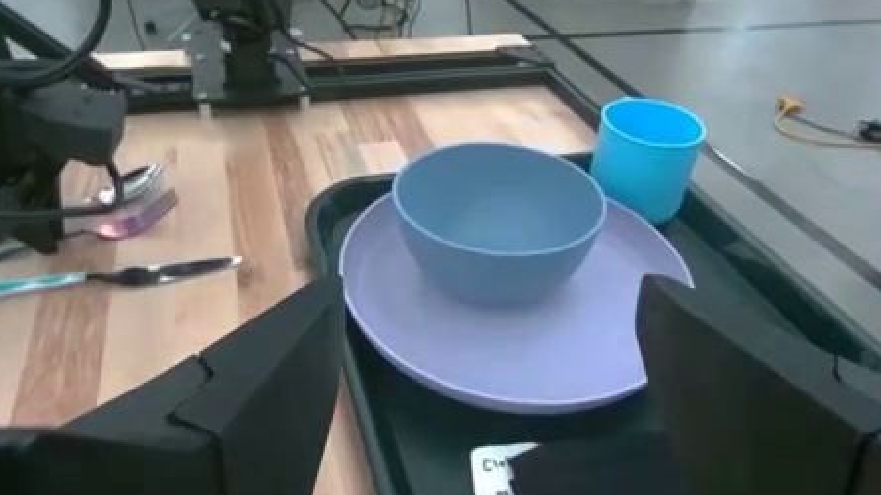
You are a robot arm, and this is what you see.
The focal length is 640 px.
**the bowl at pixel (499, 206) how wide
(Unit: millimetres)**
140

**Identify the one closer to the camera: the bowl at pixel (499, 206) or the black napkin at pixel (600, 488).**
black napkin

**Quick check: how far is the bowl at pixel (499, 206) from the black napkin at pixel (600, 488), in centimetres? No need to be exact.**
23

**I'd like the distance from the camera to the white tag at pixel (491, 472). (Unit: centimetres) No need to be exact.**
35

